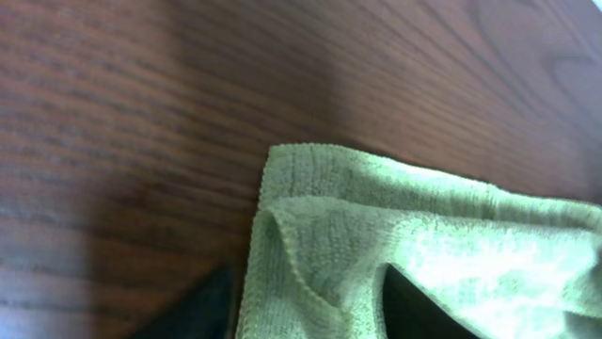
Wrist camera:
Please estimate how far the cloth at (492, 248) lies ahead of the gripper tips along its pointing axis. 4.9 cm.
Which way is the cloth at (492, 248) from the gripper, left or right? Easy: right.
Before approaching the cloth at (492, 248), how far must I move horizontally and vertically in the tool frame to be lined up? Shift 9.5 cm right and 2.9 cm down.
